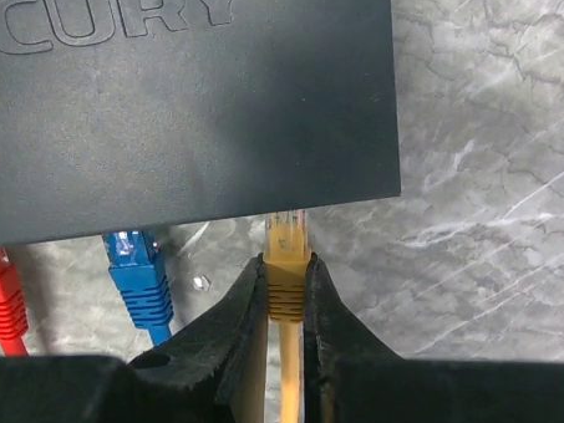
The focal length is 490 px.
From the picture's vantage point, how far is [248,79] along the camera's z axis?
0.111 m

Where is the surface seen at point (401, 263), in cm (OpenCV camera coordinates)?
(3.8, 1.6, 15.4)

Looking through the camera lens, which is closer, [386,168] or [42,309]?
[386,168]

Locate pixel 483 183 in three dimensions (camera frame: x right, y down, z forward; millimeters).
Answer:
(60, -8, 143)

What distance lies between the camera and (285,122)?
114 millimetres

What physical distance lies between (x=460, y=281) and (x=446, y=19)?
0.081m

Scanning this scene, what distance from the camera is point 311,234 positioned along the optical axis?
15.0 cm

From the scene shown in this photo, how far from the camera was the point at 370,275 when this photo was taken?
0.156 meters

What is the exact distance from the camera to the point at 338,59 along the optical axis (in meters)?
0.109

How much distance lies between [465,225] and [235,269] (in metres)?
0.072

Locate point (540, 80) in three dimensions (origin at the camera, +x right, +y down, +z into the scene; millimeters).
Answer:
(71, -36, 131)

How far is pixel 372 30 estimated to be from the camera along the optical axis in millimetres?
106

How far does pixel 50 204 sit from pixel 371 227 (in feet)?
0.291

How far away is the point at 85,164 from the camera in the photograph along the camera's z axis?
11.9cm

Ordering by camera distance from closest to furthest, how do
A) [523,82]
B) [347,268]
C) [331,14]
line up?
1. [331,14]
2. [523,82]
3. [347,268]

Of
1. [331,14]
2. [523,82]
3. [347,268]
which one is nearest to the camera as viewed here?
[331,14]

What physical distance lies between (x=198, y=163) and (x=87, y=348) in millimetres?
90

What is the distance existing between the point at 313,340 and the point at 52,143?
0.255ft

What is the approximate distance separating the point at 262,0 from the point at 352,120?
0.108 ft

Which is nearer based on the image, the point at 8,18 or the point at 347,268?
the point at 8,18

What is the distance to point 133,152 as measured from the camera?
117 mm

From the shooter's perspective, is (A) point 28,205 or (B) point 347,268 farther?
(B) point 347,268

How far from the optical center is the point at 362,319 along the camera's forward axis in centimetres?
16.2
